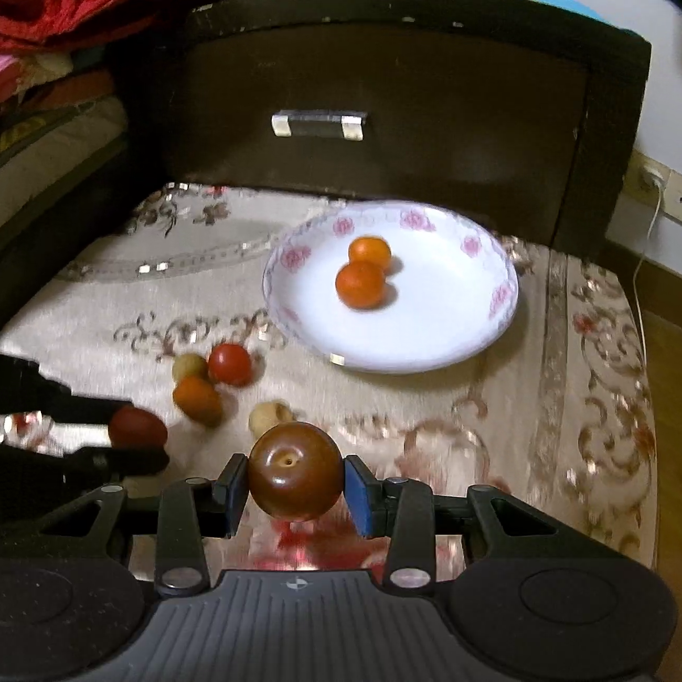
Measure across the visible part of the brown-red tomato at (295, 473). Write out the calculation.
True size ~ 3.5 cm
Edges: (295, 421), (295, 521)
Apparent size = 521 - 421 = 100 px
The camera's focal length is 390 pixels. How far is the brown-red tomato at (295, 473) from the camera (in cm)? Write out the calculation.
Distance from the camera = focal length * true size / apparent size = 390 * 3.5 / 100 = 13.7 cm
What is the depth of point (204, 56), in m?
0.29
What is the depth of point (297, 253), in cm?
29.6
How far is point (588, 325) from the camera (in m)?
0.24
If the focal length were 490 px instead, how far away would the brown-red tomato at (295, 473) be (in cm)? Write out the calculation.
Distance from the camera = focal length * true size / apparent size = 490 * 3.5 / 100 = 17.1 cm
